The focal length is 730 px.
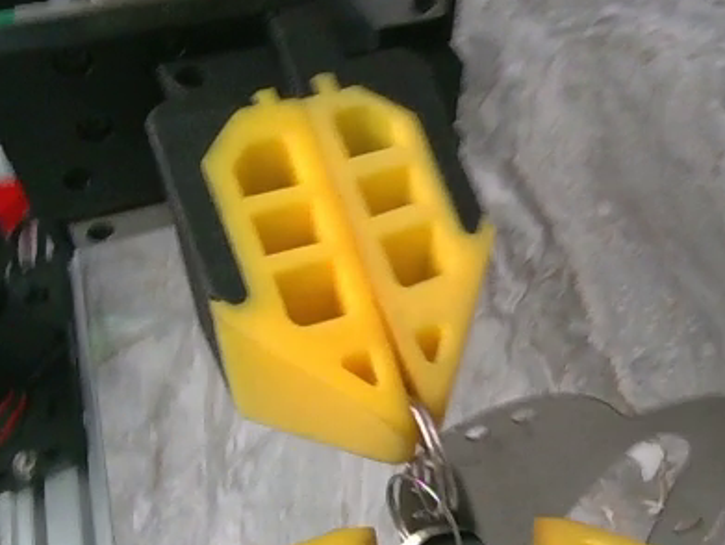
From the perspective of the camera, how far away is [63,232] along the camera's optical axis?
0.565ft

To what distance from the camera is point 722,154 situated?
18.74 inches

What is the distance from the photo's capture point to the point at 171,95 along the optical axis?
0.439ft

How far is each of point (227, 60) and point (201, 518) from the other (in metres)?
0.35

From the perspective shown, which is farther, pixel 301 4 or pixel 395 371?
pixel 301 4

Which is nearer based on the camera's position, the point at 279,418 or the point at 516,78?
the point at 279,418

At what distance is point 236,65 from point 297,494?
12.85 inches

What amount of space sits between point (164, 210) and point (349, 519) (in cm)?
27.2

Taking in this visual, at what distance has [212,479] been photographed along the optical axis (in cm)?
44.4

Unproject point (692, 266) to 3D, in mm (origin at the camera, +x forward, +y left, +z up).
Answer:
(430, -205, 4)

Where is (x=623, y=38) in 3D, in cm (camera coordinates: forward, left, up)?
(58.3, -21.7, 19.5)

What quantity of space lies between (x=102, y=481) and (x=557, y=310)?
30.2 centimetres

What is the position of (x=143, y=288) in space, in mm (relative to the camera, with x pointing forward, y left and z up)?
(565, 162, -12)

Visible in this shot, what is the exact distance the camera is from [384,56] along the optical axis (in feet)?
0.45

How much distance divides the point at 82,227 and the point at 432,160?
8.8 cm

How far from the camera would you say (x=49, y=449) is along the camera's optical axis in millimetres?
486

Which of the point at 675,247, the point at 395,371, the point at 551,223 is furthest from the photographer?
the point at 551,223

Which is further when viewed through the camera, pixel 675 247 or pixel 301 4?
pixel 675 247

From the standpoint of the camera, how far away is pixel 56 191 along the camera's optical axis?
0.511ft

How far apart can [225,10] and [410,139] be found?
0.04m

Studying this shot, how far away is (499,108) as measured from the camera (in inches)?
22.52

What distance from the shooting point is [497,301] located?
0.46 metres

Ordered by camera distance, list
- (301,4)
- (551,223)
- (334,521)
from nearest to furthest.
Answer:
(301,4) → (334,521) → (551,223)
